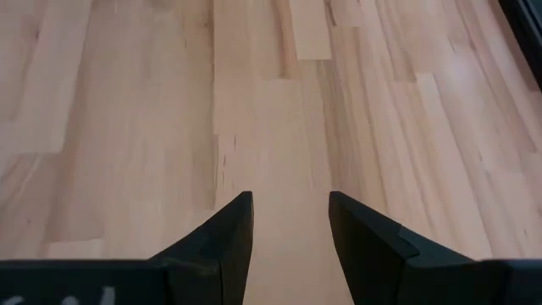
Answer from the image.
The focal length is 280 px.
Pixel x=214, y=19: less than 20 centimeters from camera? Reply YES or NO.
NO
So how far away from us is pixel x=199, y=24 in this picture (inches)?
About 12.5 inches from the camera.
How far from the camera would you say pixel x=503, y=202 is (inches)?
It's roughly 10.9 inches from the lens.
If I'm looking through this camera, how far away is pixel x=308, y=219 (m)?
Estimated at 0.251 meters.
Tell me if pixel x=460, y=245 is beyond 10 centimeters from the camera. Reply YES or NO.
YES
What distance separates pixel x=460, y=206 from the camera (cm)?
About 27.0 centimeters.
